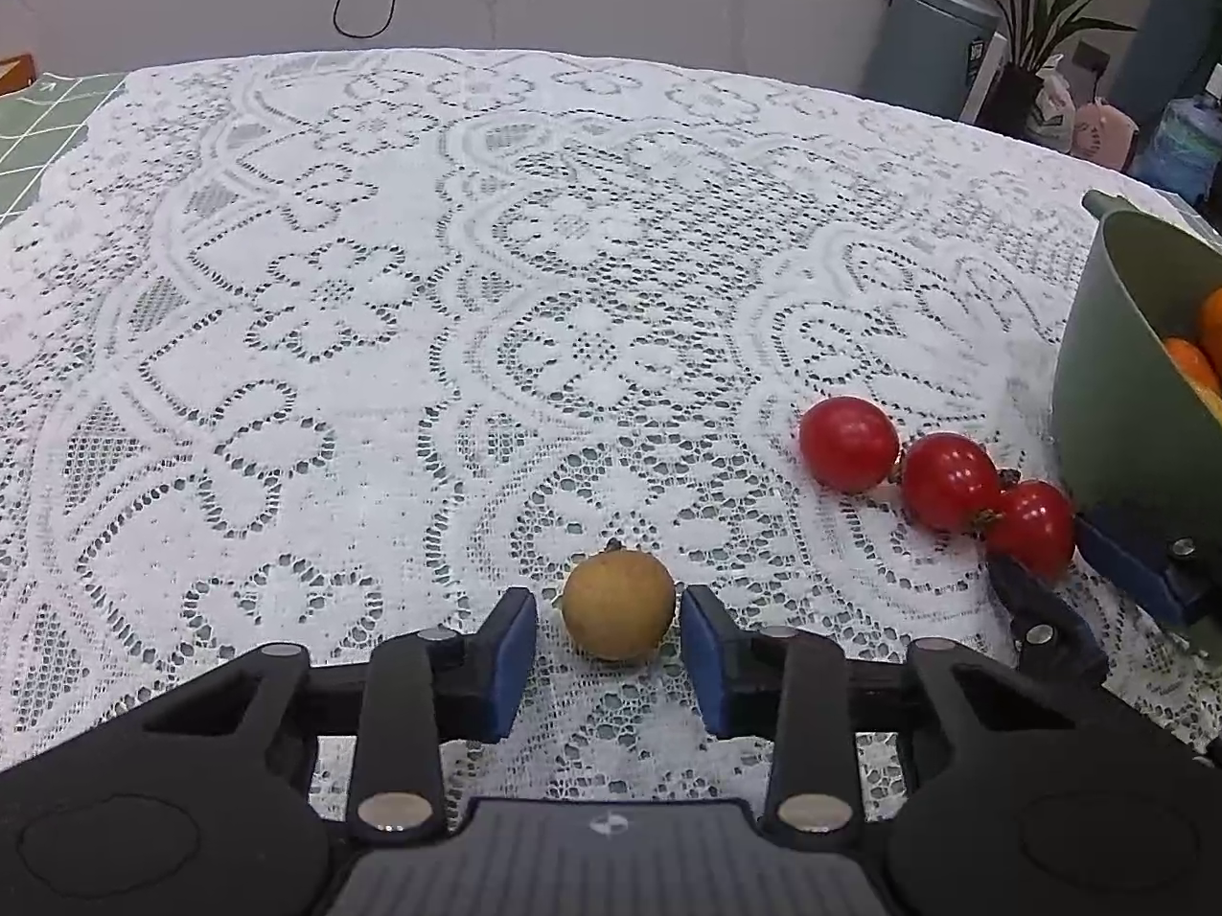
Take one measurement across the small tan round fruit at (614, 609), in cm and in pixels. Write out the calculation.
Real size ≈ 2.7 cm
Edges: (591, 659), (642, 552)
Size in the image = √((642 - 591)² + (659 - 552)²) = 119 px
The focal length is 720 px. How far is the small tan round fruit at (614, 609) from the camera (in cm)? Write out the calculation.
Depth = focal length × real size / size in the image = 720 × 2.7 / 119 = 16.3 cm
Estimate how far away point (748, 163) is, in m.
0.355
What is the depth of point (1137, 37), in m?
1.677
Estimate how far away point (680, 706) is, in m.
0.162
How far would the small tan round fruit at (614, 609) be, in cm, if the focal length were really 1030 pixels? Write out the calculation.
Depth = focal length × real size / size in the image = 1030 × 2.7 / 119 = 23.4 cm
